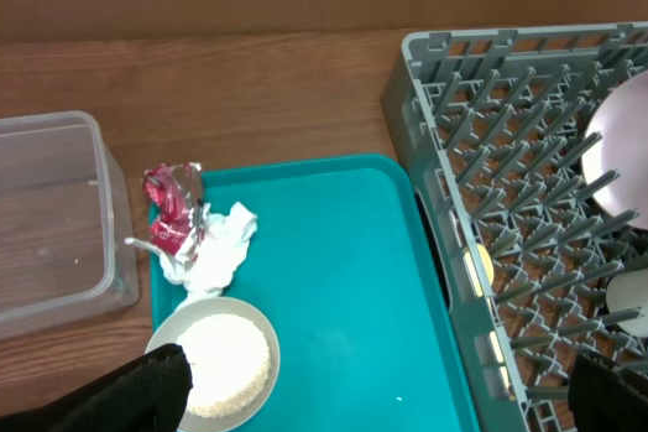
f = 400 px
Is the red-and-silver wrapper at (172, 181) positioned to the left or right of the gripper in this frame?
Left
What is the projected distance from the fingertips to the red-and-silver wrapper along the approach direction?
Roughly 318 millimeters
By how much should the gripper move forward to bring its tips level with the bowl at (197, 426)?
Roughly 168 millimeters
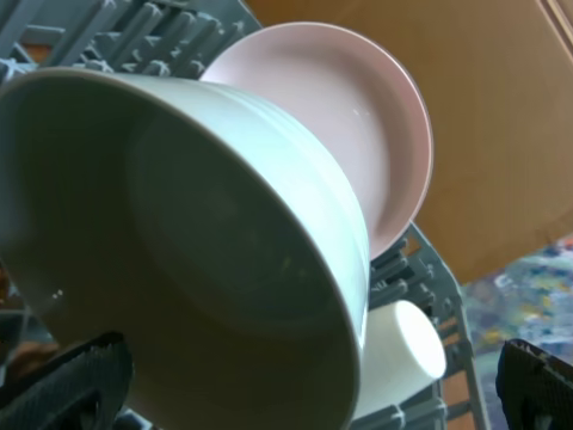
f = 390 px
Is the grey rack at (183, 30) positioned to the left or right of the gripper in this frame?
Left
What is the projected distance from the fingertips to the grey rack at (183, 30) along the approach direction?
Roughly 387 millimeters
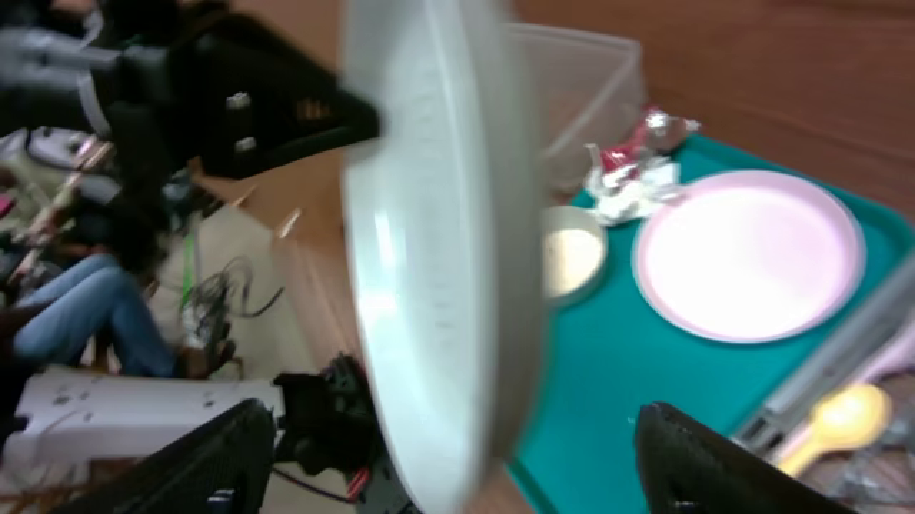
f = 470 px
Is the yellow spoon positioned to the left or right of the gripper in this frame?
Right
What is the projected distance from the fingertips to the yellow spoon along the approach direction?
Roughly 171 millimeters
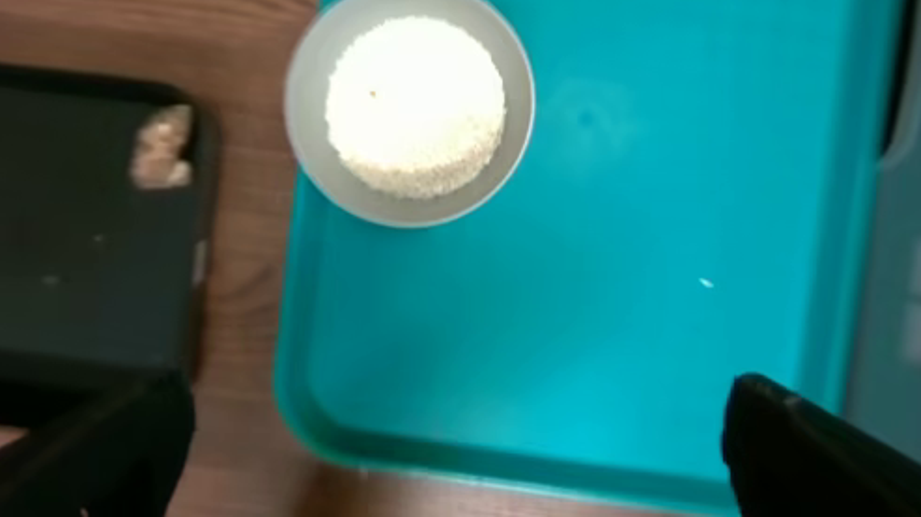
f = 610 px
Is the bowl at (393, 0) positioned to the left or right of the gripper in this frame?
Left
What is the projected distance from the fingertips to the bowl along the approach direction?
Roughly 247 millimeters
